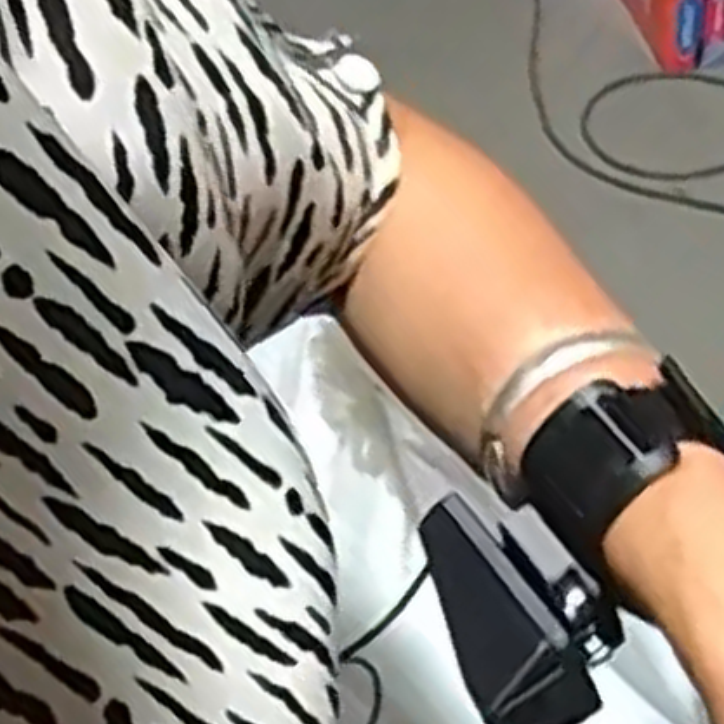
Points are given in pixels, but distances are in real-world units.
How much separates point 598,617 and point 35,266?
166mm

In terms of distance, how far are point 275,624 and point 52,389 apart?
6.6 centimetres

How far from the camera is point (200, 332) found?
0.258m

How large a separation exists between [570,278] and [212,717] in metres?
0.170

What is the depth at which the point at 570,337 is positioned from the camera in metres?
0.339

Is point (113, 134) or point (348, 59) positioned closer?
point (113, 134)

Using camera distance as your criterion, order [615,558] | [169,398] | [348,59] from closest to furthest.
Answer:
[169,398]
[615,558]
[348,59]

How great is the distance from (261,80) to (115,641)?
0.154m

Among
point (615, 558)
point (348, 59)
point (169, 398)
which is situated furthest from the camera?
point (348, 59)

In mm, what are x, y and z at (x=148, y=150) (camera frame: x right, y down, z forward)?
(-44, -44, 274)

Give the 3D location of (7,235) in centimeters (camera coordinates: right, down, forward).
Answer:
(-6.1, -2.2, 23.3)

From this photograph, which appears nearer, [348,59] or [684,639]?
[684,639]

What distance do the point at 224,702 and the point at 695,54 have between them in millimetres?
1613

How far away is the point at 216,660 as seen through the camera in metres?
0.245

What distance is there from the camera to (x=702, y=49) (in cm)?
169.0

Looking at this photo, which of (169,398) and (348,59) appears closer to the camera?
(169,398)

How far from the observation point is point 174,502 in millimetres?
257

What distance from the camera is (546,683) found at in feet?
0.991

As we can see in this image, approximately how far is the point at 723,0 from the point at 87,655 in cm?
159.9

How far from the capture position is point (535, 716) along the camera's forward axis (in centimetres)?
30.5

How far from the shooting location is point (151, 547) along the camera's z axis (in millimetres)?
250

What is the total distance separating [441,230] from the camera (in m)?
0.374

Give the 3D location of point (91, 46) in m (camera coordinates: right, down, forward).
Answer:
(-0.054, -0.064, 0.265)
